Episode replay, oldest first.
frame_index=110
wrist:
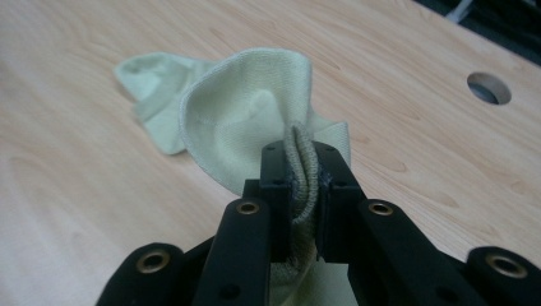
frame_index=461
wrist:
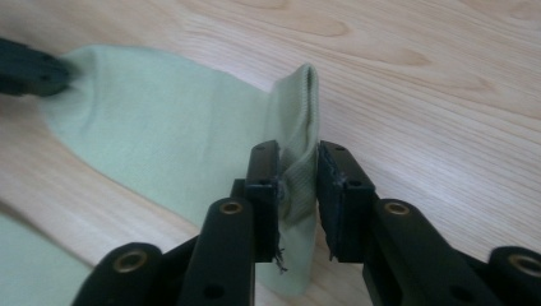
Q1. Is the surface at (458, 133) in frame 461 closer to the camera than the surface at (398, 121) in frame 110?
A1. Yep

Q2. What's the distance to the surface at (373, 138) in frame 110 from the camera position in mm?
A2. 268

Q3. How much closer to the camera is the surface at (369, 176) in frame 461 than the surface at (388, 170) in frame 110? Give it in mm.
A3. 108

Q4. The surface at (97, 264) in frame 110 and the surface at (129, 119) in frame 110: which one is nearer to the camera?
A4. surface at (97, 264) in frame 110

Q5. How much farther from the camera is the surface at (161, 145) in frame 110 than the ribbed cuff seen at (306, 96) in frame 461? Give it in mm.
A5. 138

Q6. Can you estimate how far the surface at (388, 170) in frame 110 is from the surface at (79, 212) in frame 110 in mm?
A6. 257

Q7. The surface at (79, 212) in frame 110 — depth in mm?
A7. 207

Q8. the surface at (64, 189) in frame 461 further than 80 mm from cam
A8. Yep

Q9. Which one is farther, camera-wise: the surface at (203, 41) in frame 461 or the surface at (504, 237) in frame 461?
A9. surface at (203, 41) in frame 461

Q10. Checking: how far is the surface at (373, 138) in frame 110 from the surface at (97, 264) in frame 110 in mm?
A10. 249

